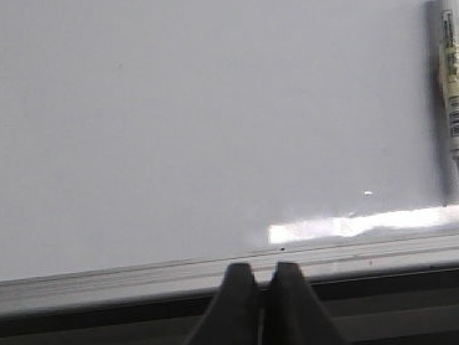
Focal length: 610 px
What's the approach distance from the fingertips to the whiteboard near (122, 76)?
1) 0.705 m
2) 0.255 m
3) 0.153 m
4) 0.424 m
2)
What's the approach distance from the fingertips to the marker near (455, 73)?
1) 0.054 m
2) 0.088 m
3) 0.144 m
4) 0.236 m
4)
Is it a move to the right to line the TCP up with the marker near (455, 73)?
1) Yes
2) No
1)
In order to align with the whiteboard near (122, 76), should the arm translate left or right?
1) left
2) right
1)
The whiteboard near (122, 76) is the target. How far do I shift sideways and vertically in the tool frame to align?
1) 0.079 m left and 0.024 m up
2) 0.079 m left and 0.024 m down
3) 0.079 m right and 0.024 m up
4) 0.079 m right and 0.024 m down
2)
